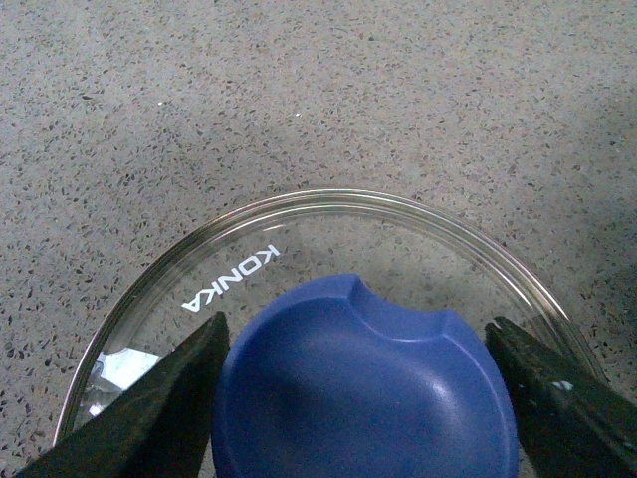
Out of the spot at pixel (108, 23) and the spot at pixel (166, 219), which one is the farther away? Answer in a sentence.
I'd go with the spot at pixel (108, 23).

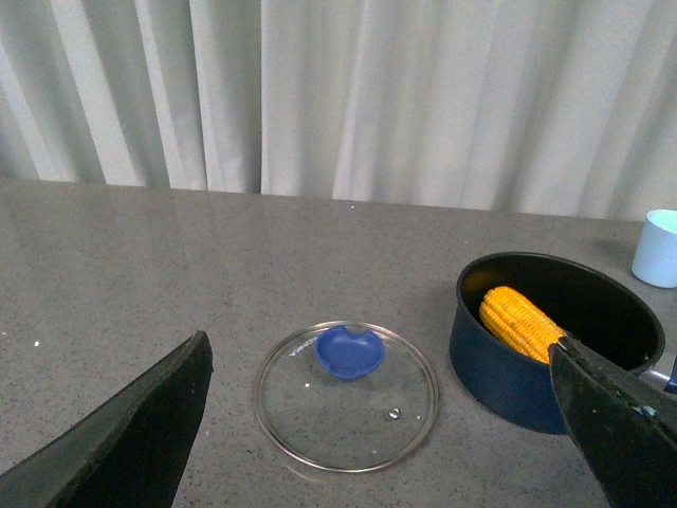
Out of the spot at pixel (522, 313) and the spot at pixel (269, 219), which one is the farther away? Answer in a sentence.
I'd go with the spot at pixel (269, 219).

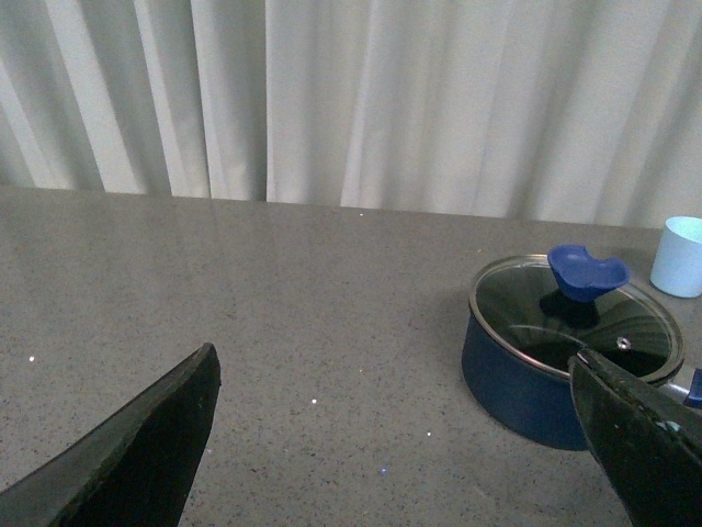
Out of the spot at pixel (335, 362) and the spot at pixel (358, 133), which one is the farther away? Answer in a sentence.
I'd go with the spot at pixel (358, 133).

